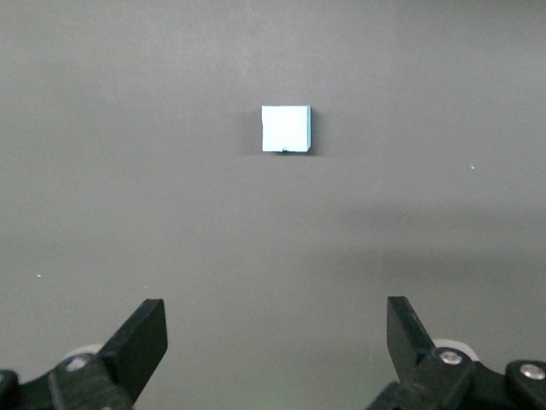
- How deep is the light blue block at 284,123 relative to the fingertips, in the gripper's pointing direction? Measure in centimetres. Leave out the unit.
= 36.3
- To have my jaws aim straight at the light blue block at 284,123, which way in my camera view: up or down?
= up
